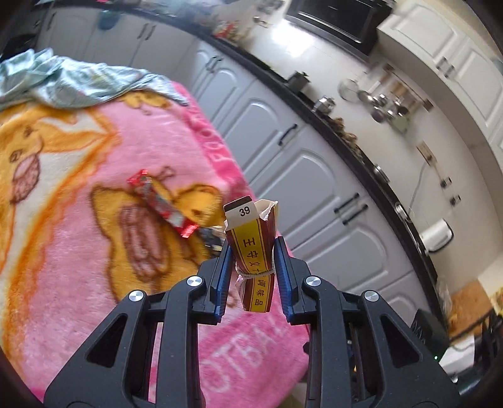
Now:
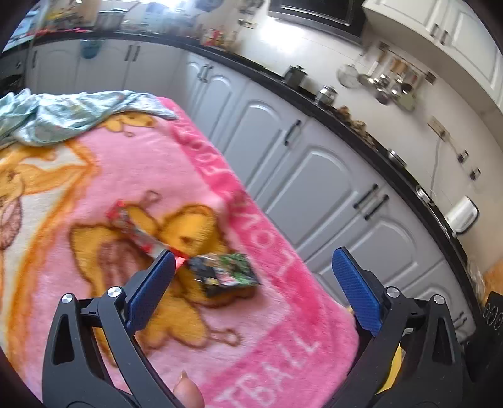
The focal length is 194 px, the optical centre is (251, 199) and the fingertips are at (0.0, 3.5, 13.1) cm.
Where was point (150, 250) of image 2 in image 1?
[169, 217]
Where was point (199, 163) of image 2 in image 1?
[207, 150]
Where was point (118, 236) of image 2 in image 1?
[138, 201]
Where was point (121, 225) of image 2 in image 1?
[143, 192]
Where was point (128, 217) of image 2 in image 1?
[152, 186]
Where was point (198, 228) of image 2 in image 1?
[207, 204]
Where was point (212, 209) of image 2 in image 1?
[219, 190]
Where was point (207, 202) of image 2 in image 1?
[214, 184]
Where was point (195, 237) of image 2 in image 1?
[204, 211]
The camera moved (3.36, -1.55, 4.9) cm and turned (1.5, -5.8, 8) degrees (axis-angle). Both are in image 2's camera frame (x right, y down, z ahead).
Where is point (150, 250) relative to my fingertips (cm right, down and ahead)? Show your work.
In image 1: (169, 217)
Lens distortion: too large to triangulate
Estimated depth ≈ 18.3 cm
Right of the camera ≈ -10.8 cm
Down from the camera ≈ 5.5 cm
From the fingertips = (right, down, depth) - fingertips = (-10.8, 5.5, 18.3) - (0.0, 3.5, 13.1) = (-10.8, 2.0, 5.2) cm
Is that point where the fingertips would close? no
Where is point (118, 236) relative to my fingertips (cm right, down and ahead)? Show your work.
In image 1: (138, 201)
Lens distortion: too large to triangulate
Estimated depth ≈ 18.3 cm
Right of the camera ≈ -15.4 cm
Down from the camera ≈ 4.2 cm
From the fingertips = (right, down, depth) - fingertips = (-15.4, 4.2, 18.3) - (0.0, 3.5, 13.1) = (-15.4, 0.7, 5.2) cm
Is that point where the fingertips would close? no
